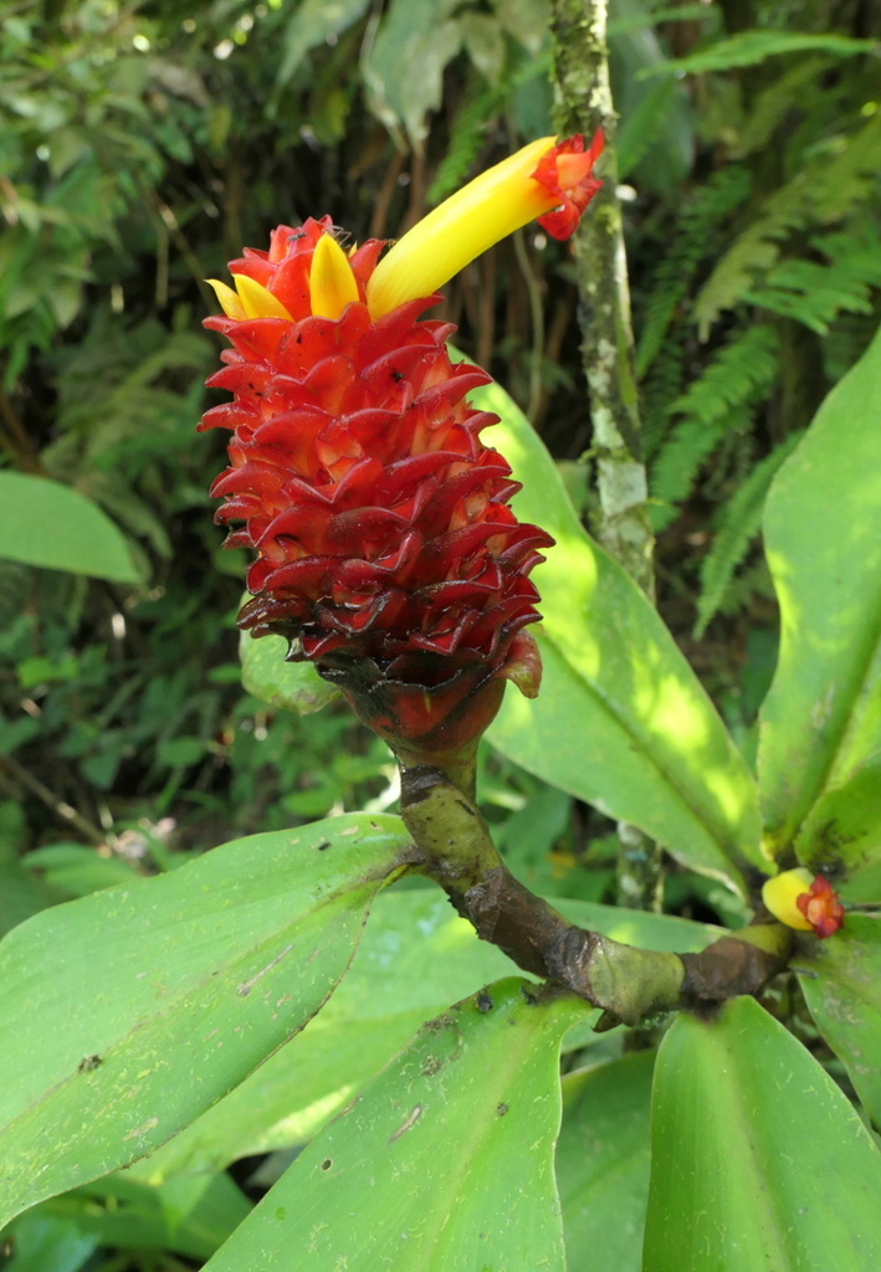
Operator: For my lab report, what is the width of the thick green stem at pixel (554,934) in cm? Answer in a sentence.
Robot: From the image, the width of the thick green stem at pixel (554,934) is estimated at 1.3 cm.
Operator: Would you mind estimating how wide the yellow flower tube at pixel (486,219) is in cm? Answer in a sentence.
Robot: Edge to edge, the yellow flower tube at pixel (486,219) spans 1.2 cm.
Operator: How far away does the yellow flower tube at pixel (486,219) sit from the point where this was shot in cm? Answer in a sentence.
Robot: The picture puts the yellow flower tube at pixel (486,219) at a depth of 25.0 cm.
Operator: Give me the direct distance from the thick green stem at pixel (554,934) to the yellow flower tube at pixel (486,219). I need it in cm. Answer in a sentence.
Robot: From the thick green stem at pixel (554,934) to the yellow flower tube at pixel (486,219) it is 15.2 cm.
